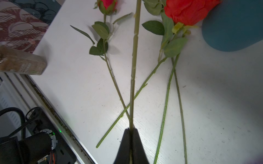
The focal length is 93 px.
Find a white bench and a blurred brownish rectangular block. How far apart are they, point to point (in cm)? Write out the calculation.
White bench: pixel (213, 113), depth: about 19.4 cm
Blurred brownish rectangular block: pixel (22, 62), depth: about 24.7 cm
Difference across the image: about 47.6 cm
Depth difference = 24.7 - 19.4 = 5.3 cm
Distance = sqrt(difference across the image^2 + depth difference^2) = sqrt(47.6^2 + 5.3^2) = 47.9 cm
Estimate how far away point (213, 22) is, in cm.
16.5
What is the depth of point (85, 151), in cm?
26.4
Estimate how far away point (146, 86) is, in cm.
22.7
